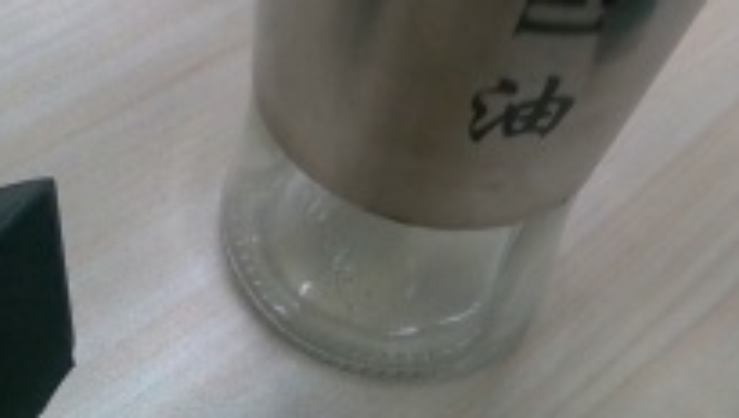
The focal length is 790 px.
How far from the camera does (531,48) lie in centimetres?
8.4

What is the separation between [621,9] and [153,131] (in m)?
0.113

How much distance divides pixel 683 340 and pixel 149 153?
11.7 cm

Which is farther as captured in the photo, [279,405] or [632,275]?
[632,275]

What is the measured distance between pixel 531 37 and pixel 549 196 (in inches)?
1.25

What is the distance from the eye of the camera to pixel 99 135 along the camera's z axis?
16.5 cm

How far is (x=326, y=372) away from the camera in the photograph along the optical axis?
0.483 feet

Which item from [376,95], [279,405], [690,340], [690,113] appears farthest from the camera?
[690,113]

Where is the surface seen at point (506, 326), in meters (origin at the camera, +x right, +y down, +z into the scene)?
(0.026, 0.022, 0.154)

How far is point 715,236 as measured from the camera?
179 mm

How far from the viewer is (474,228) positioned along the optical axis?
0.110m

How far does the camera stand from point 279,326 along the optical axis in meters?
0.148

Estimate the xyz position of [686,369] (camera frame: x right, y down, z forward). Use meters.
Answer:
(0.063, 0.032, 0.160)

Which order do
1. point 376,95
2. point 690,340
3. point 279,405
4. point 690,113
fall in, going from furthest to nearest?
point 690,113, point 690,340, point 279,405, point 376,95

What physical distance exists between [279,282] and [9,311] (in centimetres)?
7.6

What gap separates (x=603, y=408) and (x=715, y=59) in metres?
0.107

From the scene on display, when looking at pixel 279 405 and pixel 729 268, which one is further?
pixel 729 268

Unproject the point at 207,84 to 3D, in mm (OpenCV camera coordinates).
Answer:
(-37, -29, 177)

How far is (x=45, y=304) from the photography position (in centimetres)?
8.8

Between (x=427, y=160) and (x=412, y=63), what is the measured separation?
0.050ft

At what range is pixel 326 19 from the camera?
0.090 metres

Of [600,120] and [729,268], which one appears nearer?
[600,120]

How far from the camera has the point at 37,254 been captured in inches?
3.36
